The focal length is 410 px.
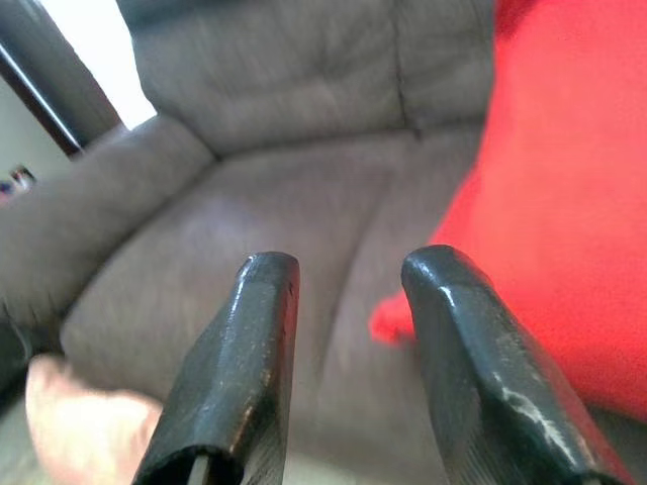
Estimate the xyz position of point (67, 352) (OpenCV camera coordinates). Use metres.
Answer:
(-0.395, 0.173, 0.636)

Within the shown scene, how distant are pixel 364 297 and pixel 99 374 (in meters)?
0.427

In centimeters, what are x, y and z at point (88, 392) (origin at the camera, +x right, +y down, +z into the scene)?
(-38.3, 24.9, 67.1)

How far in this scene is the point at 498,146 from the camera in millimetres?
396

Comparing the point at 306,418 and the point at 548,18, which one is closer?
the point at 306,418

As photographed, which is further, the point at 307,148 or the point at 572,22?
the point at 307,148

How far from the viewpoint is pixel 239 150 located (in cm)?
88.9

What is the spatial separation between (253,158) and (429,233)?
48.7 centimetres

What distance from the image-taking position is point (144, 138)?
871 millimetres

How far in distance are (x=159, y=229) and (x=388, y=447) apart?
1.748ft

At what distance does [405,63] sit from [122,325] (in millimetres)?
611

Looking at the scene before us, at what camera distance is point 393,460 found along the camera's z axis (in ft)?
1.264

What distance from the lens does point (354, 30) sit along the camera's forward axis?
0.721 metres

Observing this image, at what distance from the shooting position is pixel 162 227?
2.394 ft

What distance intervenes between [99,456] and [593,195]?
0.667 m

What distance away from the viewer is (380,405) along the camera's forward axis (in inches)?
15.19

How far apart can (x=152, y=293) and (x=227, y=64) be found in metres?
0.505

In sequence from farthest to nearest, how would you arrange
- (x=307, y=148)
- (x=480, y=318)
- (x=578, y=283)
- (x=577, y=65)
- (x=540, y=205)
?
(x=307, y=148), (x=577, y=65), (x=540, y=205), (x=578, y=283), (x=480, y=318)

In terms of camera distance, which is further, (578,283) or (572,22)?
(572,22)

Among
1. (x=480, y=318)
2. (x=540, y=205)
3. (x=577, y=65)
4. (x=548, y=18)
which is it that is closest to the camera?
(x=480, y=318)

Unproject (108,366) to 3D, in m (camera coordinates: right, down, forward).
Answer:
(-0.306, 0.180, 0.587)

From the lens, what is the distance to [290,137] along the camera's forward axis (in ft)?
2.723

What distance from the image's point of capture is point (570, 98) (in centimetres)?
39.1
